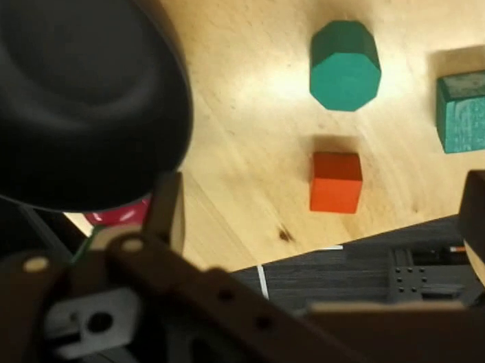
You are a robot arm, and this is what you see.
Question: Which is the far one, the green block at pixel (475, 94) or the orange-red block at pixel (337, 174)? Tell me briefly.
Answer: The orange-red block is the more distant one.

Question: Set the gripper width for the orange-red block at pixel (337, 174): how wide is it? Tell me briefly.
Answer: Somewhere near 3.5 cm.

